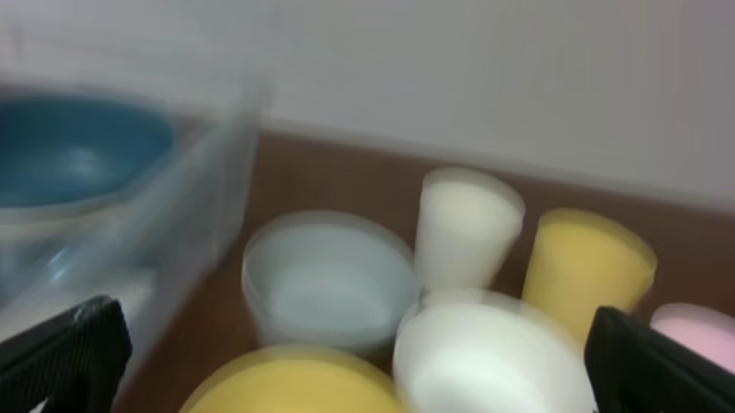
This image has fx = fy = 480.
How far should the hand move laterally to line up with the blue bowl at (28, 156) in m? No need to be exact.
0.25 meters to the left
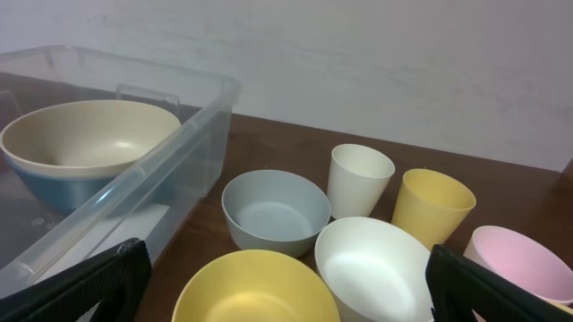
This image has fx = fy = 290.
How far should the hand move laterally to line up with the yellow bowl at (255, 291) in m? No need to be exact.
0.03 meters to the left
